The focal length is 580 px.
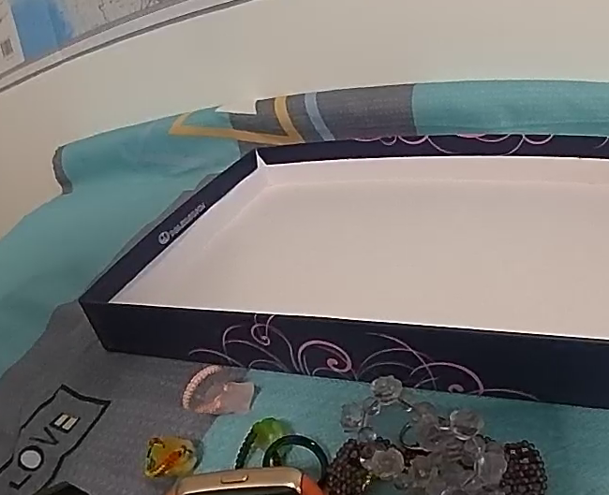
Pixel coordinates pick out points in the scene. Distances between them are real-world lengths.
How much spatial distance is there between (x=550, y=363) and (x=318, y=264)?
5.96 inches

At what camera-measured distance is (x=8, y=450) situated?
0.239 meters

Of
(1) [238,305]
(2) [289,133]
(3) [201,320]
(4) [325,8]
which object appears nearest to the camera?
(3) [201,320]

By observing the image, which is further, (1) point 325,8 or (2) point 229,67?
(2) point 229,67

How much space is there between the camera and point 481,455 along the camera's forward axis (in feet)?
0.492

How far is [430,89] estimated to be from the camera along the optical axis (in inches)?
16.18

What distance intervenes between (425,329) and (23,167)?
2.324 feet

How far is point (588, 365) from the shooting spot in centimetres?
16.3

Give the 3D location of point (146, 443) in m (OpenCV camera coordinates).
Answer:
(-0.067, 0.077, 0.220)

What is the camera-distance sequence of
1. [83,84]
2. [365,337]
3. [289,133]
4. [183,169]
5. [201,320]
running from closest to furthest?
1. [365,337]
2. [201,320]
3. [289,133]
4. [183,169]
5. [83,84]

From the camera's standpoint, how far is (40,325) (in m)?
0.342

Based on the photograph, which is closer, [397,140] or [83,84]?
[397,140]

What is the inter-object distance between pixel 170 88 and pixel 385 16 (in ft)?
0.751

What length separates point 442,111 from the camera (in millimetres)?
406

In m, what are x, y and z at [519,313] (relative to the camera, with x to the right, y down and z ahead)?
(0.088, 0.026, 0.225)

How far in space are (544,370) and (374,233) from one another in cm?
15.4

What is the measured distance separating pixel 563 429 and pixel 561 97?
271mm

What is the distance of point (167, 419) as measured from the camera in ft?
0.751

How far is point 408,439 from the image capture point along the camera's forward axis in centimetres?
17.1

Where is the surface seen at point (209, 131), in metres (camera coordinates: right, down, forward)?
(-0.089, -0.108, 0.520)

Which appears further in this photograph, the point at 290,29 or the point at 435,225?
the point at 290,29

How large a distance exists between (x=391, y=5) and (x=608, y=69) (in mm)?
164

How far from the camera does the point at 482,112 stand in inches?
15.43
